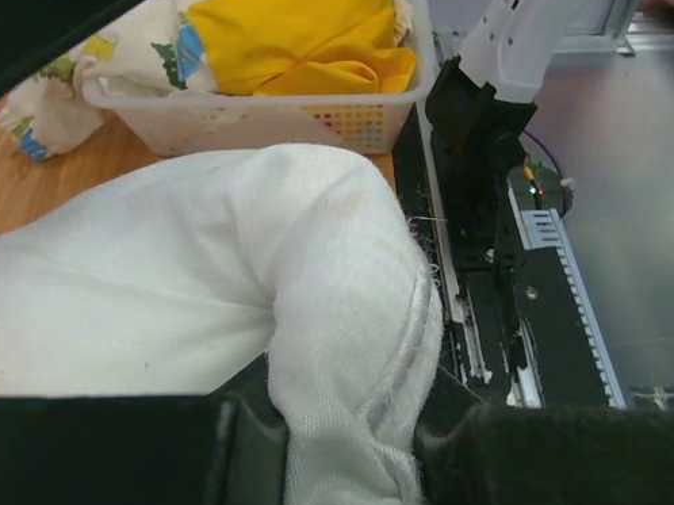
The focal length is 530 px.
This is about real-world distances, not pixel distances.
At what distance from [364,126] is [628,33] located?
18.57 inches

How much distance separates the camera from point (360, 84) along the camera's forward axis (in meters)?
0.501

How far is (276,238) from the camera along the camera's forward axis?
122mm

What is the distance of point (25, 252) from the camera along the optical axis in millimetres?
169

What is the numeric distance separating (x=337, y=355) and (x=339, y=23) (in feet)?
1.676

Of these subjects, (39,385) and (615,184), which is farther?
(615,184)

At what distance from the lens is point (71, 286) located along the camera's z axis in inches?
6.17

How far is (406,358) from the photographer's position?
85mm

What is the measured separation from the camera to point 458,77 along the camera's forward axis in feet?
1.464

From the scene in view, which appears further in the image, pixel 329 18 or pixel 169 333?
pixel 329 18

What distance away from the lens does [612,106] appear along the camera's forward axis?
0.642 m

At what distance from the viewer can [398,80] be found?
0.530 metres

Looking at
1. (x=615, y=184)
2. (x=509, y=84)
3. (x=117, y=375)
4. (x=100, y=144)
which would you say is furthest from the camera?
(x=100, y=144)

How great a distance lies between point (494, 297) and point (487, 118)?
0.164 metres

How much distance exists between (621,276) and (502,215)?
12.7 cm

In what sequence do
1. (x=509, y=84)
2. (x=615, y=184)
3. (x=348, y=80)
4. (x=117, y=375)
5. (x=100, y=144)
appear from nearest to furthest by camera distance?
(x=117, y=375), (x=509, y=84), (x=348, y=80), (x=615, y=184), (x=100, y=144)

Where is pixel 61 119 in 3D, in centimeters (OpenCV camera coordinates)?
(-30.0, -14.5, 58.3)

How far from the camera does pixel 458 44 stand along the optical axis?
72.7 centimetres

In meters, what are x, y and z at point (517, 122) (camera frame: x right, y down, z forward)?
(0.155, -0.112, 0.445)

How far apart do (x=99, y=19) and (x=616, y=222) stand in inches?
20.77

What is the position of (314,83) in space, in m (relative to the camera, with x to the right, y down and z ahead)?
(-0.021, -0.163, 0.510)

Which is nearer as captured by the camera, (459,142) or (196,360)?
(196,360)
